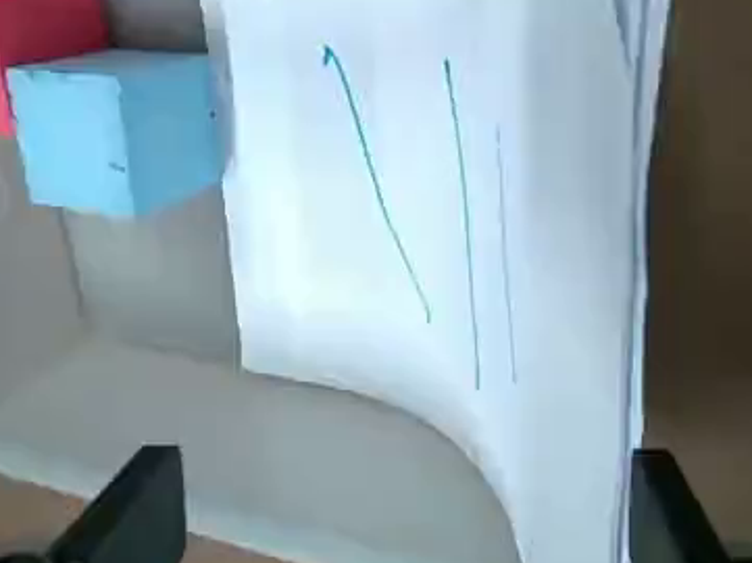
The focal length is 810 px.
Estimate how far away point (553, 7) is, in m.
0.172
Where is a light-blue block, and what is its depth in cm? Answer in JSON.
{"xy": [119, 138], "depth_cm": 32.4}
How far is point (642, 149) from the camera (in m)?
0.146
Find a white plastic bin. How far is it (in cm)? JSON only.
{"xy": [55, 340], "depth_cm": 44.5}
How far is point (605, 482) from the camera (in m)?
0.182
